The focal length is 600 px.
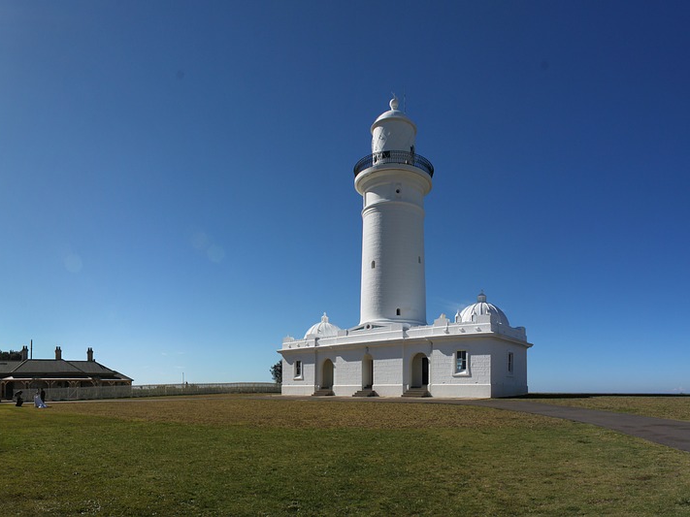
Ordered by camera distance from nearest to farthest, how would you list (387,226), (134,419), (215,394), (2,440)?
(2,440)
(134,419)
(387,226)
(215,394)

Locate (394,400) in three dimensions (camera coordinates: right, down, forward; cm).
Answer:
(255, 719, 3049)

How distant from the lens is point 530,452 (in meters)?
11.8

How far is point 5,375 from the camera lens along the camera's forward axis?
5874cm

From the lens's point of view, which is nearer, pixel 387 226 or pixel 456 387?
pixel 456 387

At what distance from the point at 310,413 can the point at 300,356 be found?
20.5m

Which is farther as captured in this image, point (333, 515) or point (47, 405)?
point (47, 405)

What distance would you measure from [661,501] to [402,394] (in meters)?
27.7

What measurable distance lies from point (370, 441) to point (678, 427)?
8558 millimetres

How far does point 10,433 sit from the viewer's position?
1638 cm

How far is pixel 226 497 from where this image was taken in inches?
329

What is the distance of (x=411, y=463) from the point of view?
10.8 m

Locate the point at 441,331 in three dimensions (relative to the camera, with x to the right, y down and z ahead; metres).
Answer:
(5.41, 4.08, 33.56)

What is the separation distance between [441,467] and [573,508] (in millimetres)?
3154

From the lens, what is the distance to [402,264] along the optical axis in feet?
127

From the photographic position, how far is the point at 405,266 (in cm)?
3877

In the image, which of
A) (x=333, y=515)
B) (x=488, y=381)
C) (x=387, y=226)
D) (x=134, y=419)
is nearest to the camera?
(x=333, y=515)

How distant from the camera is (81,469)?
10400mm

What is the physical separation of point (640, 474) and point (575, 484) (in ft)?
4.64

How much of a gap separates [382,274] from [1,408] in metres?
22.4

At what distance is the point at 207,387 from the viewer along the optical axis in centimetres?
5269

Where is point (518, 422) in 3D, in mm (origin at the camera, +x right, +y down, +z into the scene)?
(5048, 4754, 17310)
